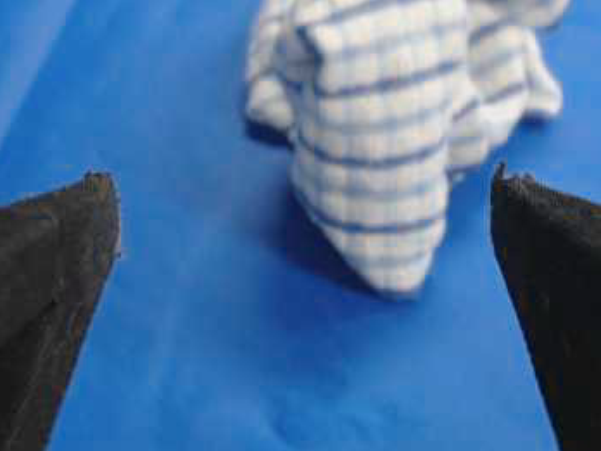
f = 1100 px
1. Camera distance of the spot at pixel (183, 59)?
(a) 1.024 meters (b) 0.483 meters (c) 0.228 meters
(b) 0.483 meters
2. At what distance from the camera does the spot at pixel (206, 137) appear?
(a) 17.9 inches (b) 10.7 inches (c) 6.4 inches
(a) 17.9 inches
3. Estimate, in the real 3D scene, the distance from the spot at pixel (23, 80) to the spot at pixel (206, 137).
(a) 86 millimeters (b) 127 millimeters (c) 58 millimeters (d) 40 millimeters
(a) 86 millimeters
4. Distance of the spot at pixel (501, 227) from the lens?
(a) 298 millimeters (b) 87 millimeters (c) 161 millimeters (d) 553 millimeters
(c) 161 millimeters
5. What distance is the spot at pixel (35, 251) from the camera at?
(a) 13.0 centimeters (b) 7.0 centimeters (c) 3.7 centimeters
(a) 13.0 centimeters
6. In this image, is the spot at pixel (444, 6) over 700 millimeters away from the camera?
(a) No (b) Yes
(a) No
